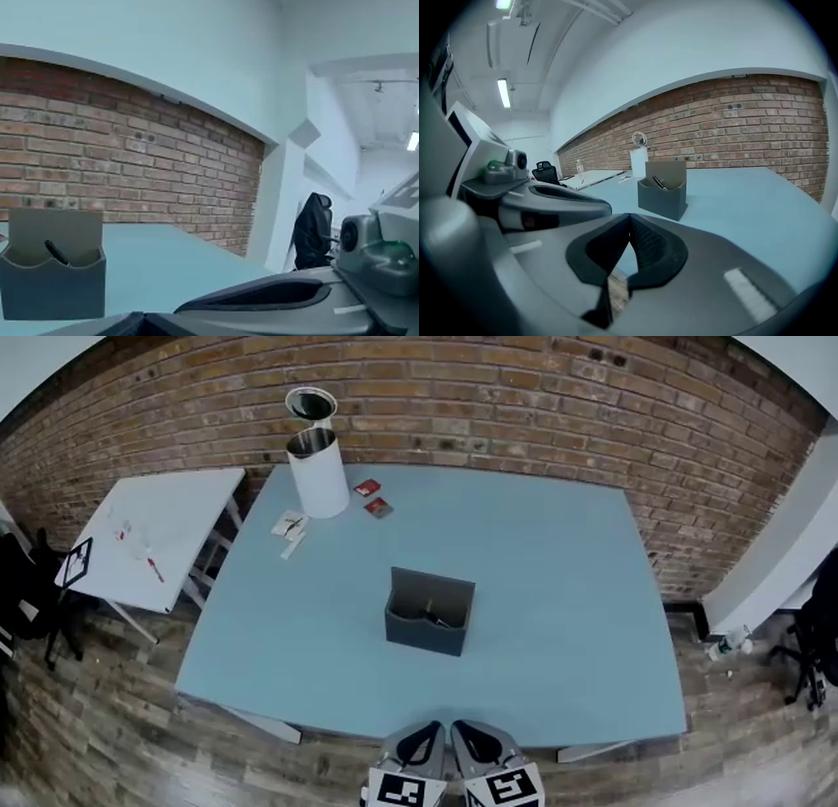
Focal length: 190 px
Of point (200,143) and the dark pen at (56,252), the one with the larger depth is point (200,143).
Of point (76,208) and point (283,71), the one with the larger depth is point (283,71).
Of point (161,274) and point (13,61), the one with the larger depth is point (13,61).
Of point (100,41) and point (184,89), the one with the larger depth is point (184,89).
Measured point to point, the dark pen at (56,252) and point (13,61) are 812 millimeters apart.
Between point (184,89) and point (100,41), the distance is 410 millimeters.
